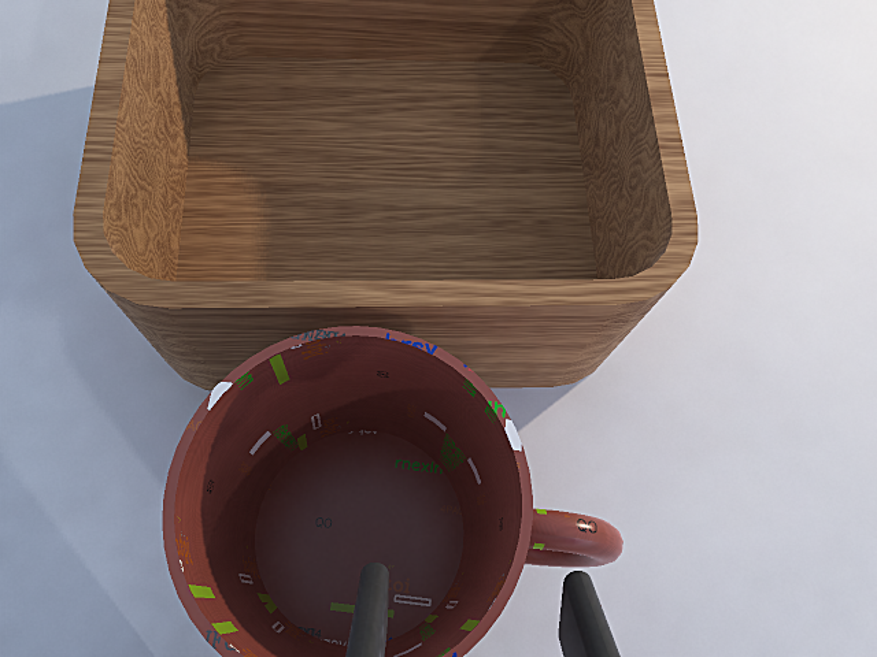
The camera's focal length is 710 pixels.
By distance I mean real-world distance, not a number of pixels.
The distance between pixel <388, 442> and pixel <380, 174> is 4 inches.
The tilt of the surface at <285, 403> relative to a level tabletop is 88 deg.
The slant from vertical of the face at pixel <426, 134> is 90 deg.
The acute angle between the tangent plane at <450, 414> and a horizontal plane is 88 deg.
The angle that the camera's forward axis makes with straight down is 22 deg.
